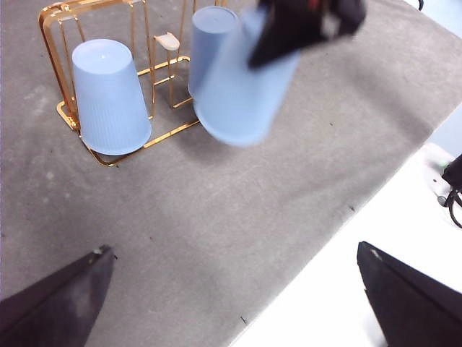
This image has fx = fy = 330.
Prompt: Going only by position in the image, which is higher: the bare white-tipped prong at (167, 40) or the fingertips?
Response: The bare white-tipped prong at (167, 40)

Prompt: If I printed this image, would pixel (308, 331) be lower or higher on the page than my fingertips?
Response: Lower

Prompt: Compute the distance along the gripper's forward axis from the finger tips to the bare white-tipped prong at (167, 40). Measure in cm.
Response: Around 28.8 cm

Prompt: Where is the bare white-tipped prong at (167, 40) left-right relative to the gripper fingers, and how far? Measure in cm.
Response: 7.7 cm to the left

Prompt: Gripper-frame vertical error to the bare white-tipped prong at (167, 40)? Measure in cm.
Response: 8.1 cm up

